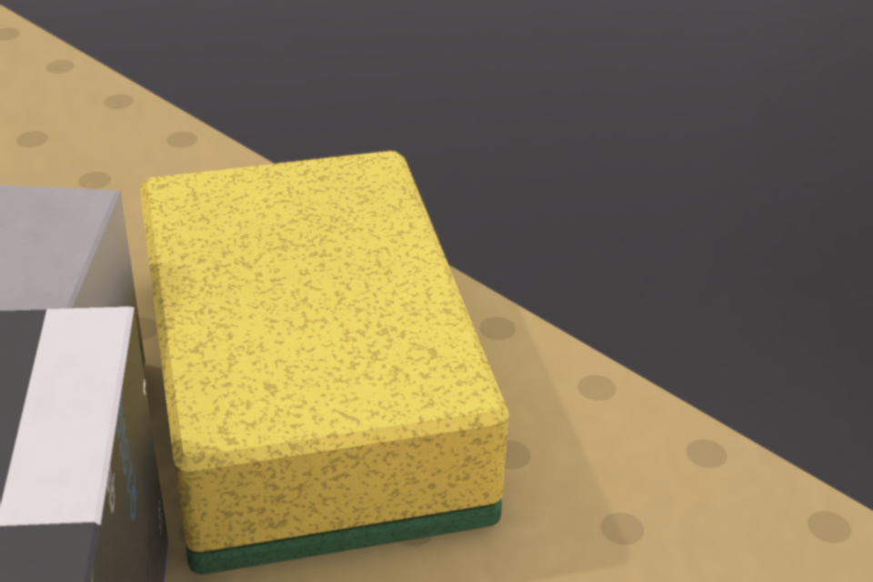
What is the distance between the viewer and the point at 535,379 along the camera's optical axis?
1.081ft

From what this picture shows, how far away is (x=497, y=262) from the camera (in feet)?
6.31

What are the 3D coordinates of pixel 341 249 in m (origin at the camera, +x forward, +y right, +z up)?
(0.314, -0.022, 0.010)

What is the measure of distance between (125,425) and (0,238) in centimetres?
7.1

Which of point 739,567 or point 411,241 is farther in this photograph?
point 411,241

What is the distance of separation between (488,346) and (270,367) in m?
0.07

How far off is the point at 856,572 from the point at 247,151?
21.5cm

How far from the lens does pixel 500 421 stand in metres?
0.27

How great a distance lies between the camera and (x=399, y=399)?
274mm

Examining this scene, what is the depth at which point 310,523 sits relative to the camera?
0.28 metres

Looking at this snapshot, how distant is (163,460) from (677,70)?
85.37 inches

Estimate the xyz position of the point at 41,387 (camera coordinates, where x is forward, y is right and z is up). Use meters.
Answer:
(0.228, -0.066, -0.016)

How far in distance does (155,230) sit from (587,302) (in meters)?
1.56

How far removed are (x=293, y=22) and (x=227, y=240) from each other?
223.5 cm

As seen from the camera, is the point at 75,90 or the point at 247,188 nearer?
the point at 247,188

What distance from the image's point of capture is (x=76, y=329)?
240 millimetres

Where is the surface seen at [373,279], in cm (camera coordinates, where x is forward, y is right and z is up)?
(30.5, -1.4, 0.3)

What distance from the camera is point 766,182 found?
2.10 metres

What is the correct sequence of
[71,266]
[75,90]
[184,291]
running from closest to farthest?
[71,266] → [184,291] → [75,90]

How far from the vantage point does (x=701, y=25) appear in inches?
98.90

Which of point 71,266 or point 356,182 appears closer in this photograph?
point 71,266

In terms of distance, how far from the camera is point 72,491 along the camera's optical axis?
0.21 meters

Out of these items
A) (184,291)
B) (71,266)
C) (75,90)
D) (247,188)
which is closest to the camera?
(71,266)
